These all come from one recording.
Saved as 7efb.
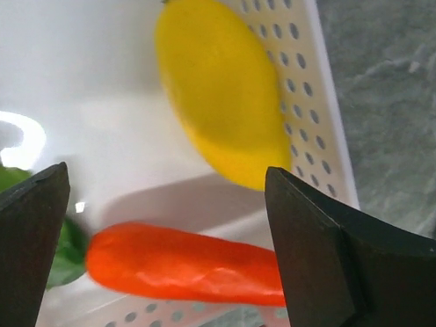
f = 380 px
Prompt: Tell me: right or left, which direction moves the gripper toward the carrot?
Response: Left

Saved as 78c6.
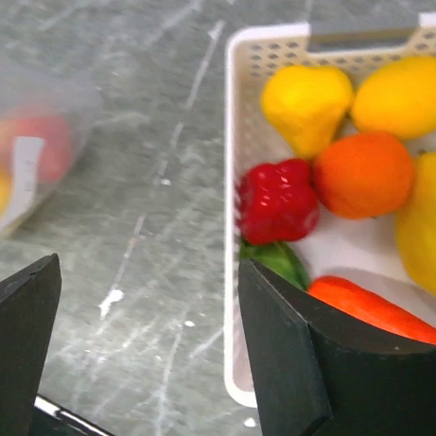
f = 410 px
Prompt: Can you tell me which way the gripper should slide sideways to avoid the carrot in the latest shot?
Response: Left

